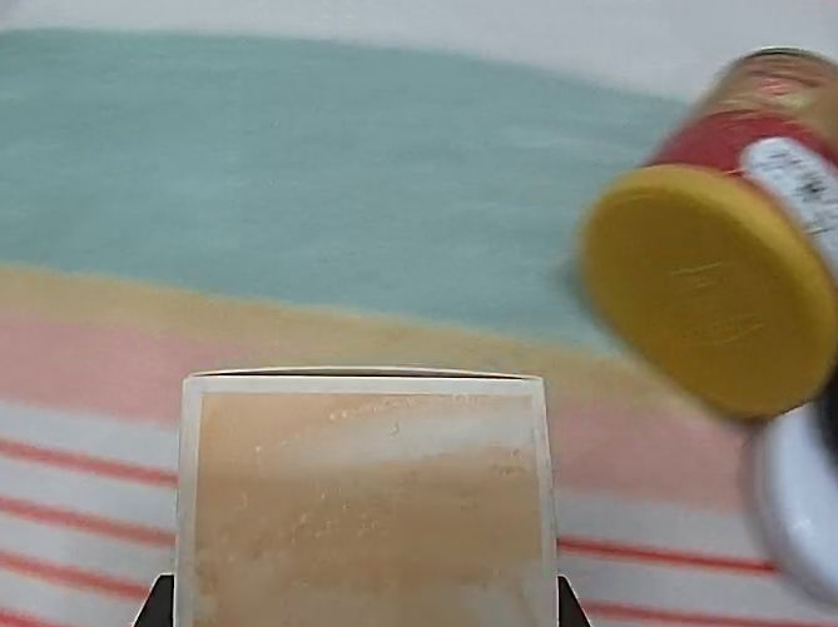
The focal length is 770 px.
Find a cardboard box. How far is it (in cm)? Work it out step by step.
Location: (363, 565)
Endpoints: (175, 557), (554, 557)
Span in the image = 554 - 175 = 379 px
Real span ≈ 5.0 cm
Distance from the camera = focal length * real span / span in the image = 770 * 5.0 / 379 = 10.2 cm
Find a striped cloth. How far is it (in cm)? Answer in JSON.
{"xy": [259, 108], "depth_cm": 19.0}
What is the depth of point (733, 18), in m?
0.21
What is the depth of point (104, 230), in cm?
17.7
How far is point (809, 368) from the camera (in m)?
0.12
